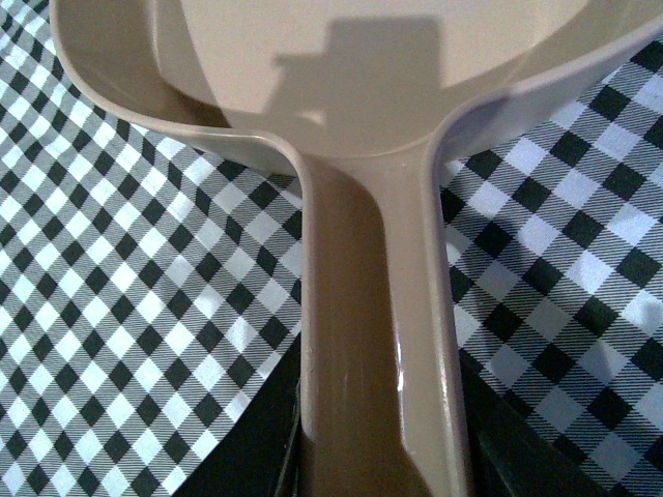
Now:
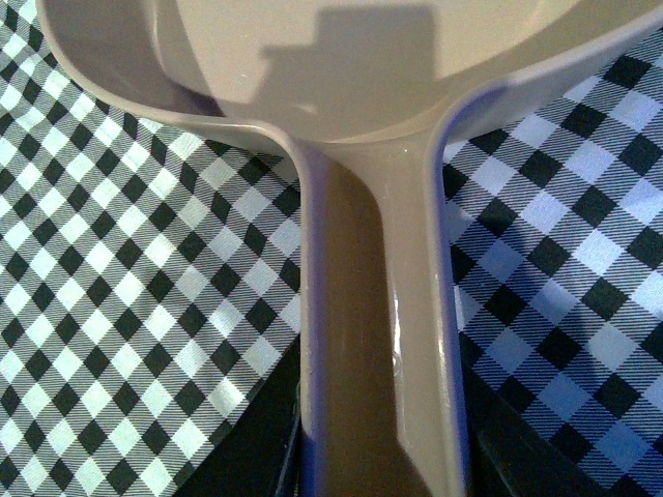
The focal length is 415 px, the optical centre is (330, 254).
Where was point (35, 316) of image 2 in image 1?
[64, 332]
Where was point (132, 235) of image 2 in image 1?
[153, 256]
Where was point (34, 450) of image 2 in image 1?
[63, 459]
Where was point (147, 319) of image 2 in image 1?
[168, 335]
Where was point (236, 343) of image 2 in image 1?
[251, 358]
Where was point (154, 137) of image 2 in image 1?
[171, 163]
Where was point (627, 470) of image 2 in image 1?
[620, 479]
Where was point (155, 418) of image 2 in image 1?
[176, 429]
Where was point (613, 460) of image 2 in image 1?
[607, 469]
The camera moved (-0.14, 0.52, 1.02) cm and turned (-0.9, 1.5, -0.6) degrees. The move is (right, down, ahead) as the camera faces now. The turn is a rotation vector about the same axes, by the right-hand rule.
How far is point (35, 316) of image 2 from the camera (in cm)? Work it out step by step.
Same point in image 1: (64, 332)
Lens distortion: small
Without the rotation = (64, 332) rotated by (0.9, -1.5, 0.6) degrees = (48, 324)
Shift in x = 48 − 35 = 13 px
Pixels from centre = 48 − 330 = -282 px
Depth = (focal length × move right − pixels from centre × move ahead) ÷ shift = (415 × (-0.14) − (-282) × 1.02) ÷ 13 = (-58.1 − (-287.64)) ÷ 13 = 229.54 ÷ 13 = 17.7 cm
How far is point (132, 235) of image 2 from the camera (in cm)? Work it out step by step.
Same point in image 1: (153, 256)
Lens distortion: small
Without the rotation = (153, 256) rotated by (0.9, -1.5, 0.6) degrees = (140, 248)
Shift in y = 248 − 235 = 13 px
Pixels from centre = 248 − 254 = -6 px
Depth = (focal length × move down − pixels from centre × move ahead) ÷ shift = (415 × 0.52 − (-6) × 1.02) ÷ 13 = (215.8 − (-6.12)) ÷ 13 = 221.92 ÷ 13 = 17.1 cm
